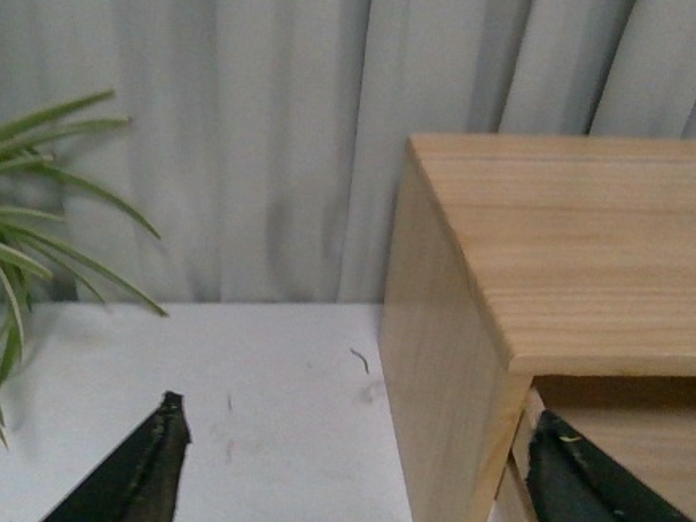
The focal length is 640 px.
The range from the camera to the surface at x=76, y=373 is 532 mm.
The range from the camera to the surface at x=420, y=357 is 434 mm.
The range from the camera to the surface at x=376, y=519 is 444 mm.
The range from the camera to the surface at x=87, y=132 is 513 mm.
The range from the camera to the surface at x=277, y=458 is 481 mm.
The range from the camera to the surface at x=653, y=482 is 324 mm.
